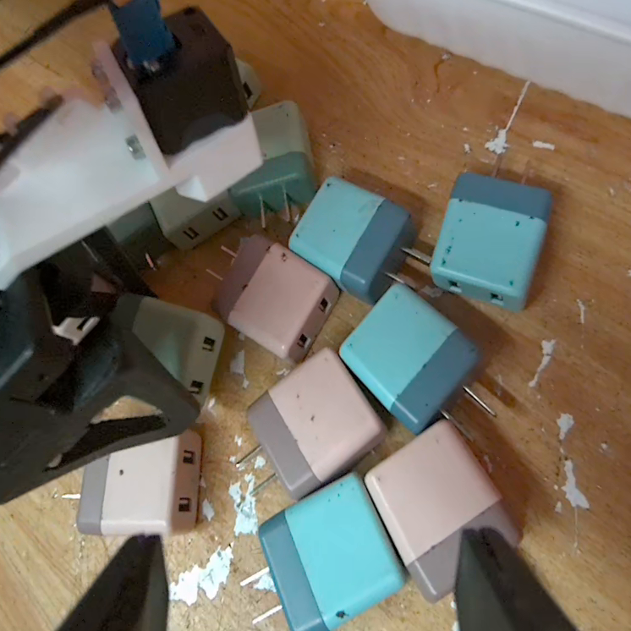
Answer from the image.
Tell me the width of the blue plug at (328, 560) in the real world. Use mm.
I'd estimate 45 mm.
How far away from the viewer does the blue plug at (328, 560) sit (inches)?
Somewhere near 8.2 in.
